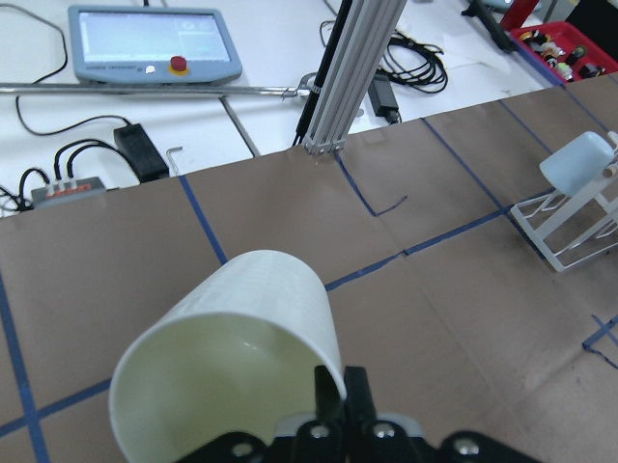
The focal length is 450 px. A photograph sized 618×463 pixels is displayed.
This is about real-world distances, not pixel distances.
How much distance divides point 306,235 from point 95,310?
10.65 inches

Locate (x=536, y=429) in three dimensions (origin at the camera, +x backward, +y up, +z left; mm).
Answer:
(-556, -245, -280)

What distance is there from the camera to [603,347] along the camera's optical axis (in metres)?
0.650

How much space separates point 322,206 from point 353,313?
0.161 metres

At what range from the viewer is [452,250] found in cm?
66.5

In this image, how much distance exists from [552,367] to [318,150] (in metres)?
0.452

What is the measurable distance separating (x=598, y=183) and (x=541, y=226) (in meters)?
0.101

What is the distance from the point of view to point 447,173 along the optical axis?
747 mm

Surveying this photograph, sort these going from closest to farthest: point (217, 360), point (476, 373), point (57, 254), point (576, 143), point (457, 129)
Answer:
point (217, 360)
point (57, 254)
point (476, 373)
point (576, 143)
point (457, 129)

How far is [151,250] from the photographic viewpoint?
1.762 ft

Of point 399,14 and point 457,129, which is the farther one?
point 457,129

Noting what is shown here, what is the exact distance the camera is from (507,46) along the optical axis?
44.56 inches

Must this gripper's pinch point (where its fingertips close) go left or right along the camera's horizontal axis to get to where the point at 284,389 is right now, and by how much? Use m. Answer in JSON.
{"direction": "left", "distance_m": 0.024}

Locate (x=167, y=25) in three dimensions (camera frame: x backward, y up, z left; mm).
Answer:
(-815, 379, 262)

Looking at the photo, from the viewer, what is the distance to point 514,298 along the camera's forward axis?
651 millimetres

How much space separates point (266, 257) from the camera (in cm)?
19.2

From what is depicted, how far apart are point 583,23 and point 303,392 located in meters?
1.555

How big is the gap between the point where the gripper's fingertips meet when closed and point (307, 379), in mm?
32

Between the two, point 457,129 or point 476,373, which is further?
point 457,129

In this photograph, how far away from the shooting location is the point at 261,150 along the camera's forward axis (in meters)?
0.750

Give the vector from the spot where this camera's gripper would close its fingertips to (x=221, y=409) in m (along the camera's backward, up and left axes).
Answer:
(-0.017, -0.012, 0.048)

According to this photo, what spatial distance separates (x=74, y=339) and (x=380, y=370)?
1.125 ft

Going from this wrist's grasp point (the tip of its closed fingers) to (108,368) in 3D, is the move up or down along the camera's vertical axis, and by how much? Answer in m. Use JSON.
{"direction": "down", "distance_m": 0.082}

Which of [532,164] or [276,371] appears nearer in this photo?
[276,371]

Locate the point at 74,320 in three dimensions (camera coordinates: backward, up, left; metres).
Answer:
(-0.475, -0.093, 0.251)

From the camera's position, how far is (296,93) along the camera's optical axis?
2.751ft

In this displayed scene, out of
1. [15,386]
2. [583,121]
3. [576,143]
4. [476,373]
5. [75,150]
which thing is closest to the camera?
[15,386]
